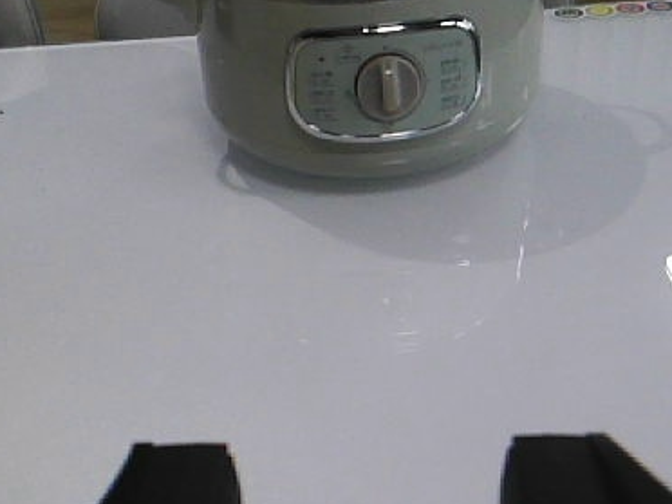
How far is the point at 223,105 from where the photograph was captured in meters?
0.61

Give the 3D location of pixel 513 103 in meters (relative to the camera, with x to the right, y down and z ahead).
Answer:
(0.119, -0.099, 0.597)

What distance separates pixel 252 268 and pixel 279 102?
0.11 m

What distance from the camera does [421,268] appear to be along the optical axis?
527mm

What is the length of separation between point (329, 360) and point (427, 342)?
0.05m

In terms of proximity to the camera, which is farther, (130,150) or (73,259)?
(130,150)

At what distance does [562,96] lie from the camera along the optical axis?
2.295 feet

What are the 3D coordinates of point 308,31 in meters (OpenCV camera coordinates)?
(-0.017, -0.131, 0.532)

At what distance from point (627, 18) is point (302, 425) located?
55.7cm

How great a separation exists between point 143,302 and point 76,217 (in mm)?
117

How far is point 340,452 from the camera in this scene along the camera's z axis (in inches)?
16.06

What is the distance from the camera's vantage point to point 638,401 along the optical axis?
0.43 m

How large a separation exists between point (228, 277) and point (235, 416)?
4.80 inches

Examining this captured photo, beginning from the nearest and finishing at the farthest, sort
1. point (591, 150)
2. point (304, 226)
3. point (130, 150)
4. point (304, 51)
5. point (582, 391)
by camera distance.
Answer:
point (582, 391), point (304, 51), point (304, 226), point (591, 150), point (130, 150)

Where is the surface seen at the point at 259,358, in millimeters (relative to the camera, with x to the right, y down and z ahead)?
(-40, 56, 469)

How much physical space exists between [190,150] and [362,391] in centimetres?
30.0

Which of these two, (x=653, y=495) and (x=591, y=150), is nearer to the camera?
(x=653, y=495)

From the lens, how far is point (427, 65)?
1.759ft

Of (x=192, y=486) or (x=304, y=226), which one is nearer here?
(x=192, y=486)

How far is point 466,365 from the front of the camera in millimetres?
451

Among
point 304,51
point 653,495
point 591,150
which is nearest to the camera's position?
point 653,495

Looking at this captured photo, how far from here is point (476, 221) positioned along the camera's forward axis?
567 millimetres

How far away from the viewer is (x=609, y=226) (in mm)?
553
